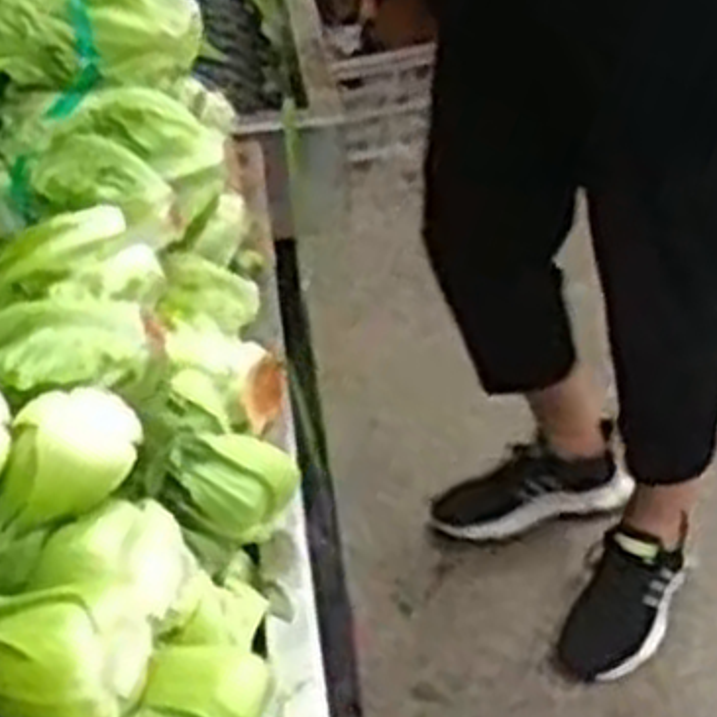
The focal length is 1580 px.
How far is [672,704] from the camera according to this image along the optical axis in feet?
5.58

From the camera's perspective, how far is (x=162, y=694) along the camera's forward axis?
0.62 m

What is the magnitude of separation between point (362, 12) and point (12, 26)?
164.0cm

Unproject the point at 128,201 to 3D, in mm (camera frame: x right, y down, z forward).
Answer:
(-134, -92, 911)

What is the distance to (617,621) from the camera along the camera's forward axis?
69.98 inches

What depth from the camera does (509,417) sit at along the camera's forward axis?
2.00 meters

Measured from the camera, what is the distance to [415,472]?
1984mm

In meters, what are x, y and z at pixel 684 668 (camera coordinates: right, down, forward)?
(0.348, 0.330, 1.734)

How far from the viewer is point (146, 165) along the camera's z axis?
3.039ft

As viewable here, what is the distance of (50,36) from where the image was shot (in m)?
0.96

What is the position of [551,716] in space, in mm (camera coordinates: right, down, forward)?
(202, 374, 1706)

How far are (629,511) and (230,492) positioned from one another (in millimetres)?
1103

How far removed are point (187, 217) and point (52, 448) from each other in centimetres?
31.0

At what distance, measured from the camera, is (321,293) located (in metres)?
2.02

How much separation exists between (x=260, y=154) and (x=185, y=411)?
1.346 feet

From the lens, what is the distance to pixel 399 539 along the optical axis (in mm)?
1903
